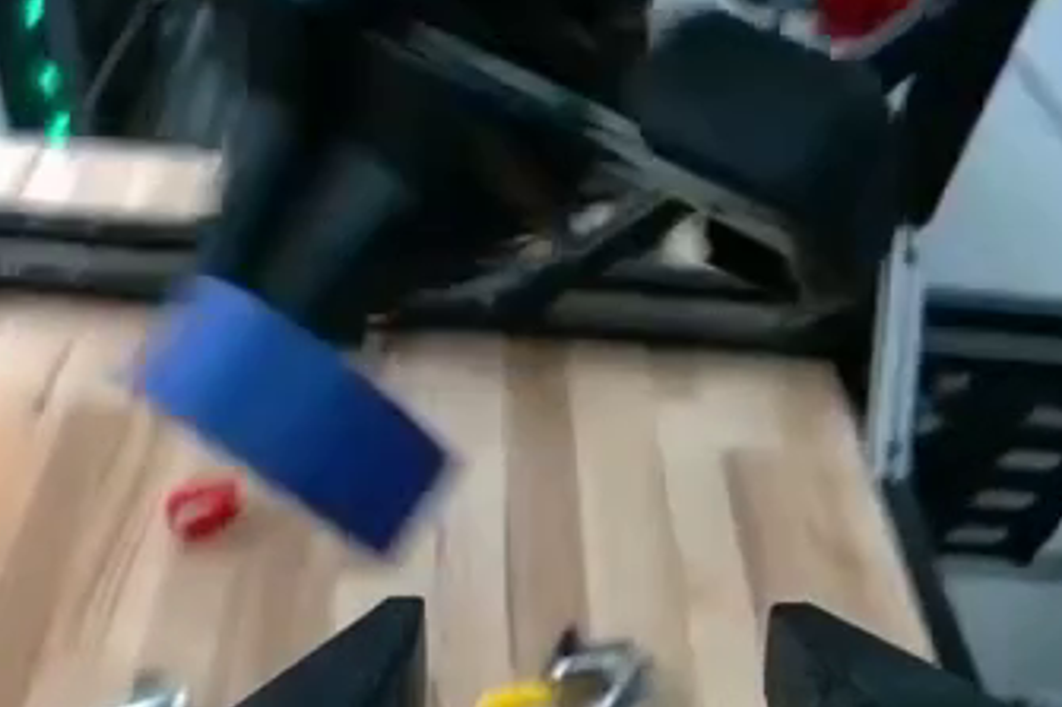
[request] how long is the blue roll at x=264, y=388 actually, not in the image
Round it.
[reply] 0.06 metres
